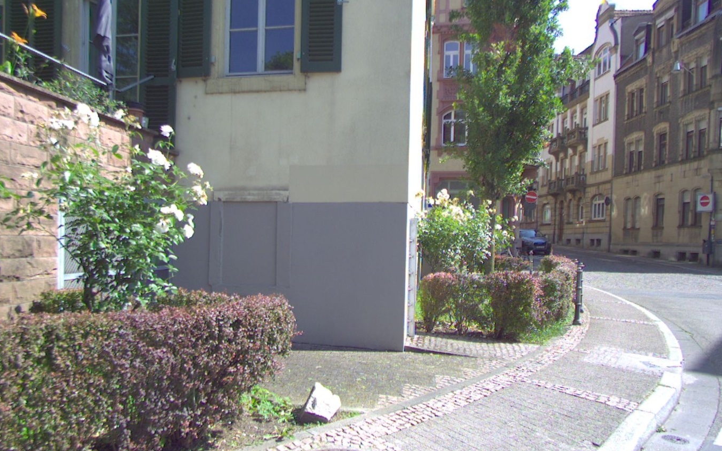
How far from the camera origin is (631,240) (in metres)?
35.6

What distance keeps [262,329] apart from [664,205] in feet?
107

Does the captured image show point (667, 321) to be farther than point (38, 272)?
Yes

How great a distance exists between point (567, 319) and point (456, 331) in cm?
230

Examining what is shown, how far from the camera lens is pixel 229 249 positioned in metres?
6.58

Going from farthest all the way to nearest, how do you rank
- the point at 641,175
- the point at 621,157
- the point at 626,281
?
the point at 621,157 → the point at 641,175 → the point at 626,281

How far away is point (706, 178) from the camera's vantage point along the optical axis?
28.9 m

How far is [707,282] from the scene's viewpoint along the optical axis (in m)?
18.3

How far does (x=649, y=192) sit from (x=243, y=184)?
33.2 m

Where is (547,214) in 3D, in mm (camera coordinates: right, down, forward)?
(17001, -901, 50596)

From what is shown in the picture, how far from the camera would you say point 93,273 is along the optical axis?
10.5 ft

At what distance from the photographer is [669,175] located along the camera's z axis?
1259 inches

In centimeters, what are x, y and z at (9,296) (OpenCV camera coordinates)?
(-278, 54, 391)

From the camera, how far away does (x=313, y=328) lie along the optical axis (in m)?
6.41

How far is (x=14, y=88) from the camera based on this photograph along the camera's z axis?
405cm

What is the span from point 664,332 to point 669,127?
28.2 metres

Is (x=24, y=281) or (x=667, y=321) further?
(x=667, y=321)

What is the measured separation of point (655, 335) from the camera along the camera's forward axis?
8.05 meters

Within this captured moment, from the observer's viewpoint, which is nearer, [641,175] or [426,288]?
[426,288]

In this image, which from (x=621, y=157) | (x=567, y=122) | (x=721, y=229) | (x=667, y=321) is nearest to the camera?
(x=667, y=321)

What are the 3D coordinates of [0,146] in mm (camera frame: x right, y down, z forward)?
(-2773, -589, 3838)

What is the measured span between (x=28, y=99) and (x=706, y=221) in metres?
31.7

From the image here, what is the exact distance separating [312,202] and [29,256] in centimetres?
322
